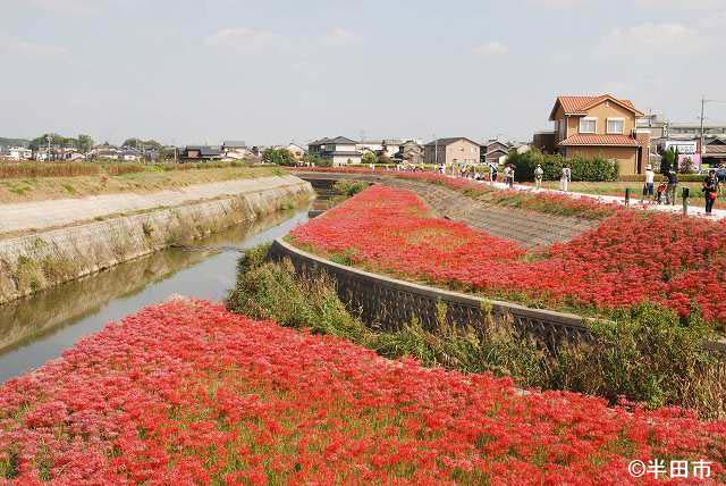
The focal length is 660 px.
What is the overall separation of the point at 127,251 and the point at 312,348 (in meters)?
24.5

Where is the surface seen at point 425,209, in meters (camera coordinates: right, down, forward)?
(4.10, -2.18, 43.25)

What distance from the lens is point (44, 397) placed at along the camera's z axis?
38.5ft

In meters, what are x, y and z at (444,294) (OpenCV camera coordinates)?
(1.89, 1.20, 15.48)

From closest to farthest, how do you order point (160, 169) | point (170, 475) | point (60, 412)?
point (170, 475) → point (60, 412) → point (160, 169)

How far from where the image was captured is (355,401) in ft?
35.3

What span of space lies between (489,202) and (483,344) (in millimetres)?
23516

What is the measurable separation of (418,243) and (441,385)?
14.2m

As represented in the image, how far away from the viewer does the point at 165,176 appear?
5691 centimetres

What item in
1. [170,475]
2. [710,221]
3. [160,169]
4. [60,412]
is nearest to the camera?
[170,475]

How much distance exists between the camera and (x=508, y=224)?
1150 inches

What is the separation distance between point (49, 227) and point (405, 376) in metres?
24.6

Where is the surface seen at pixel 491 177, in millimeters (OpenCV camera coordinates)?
(9848, -4989, 50812)

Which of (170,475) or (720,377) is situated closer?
(170,475)

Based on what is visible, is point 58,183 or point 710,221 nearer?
point 710,221

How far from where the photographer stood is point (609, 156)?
55.2 meters

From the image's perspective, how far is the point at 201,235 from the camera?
47000 mm

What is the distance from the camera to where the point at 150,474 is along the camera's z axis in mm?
8273

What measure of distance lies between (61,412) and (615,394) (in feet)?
30.0

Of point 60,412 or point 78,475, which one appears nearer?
point 78,475

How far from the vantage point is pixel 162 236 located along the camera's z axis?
4078 cm

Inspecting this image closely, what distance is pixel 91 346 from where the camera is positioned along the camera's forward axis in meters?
14.4

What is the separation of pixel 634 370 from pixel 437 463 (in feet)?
15.1
